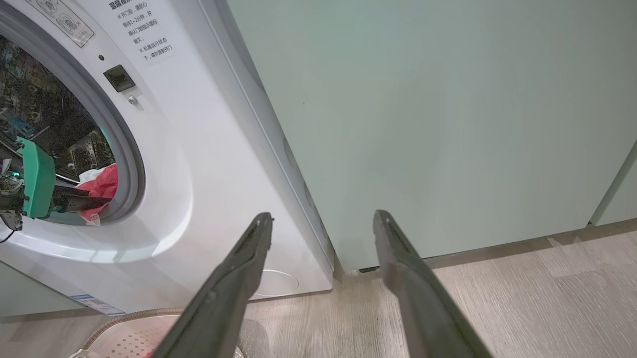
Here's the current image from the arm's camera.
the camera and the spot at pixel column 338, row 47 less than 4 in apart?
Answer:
No.
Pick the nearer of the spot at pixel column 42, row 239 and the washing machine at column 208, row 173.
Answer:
The washing machine at column 208, row 173.
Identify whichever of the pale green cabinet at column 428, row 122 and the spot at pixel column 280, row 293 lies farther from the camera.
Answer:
The spot at pixel column 280, row 293.
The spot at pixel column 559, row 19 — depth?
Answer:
204 mm.
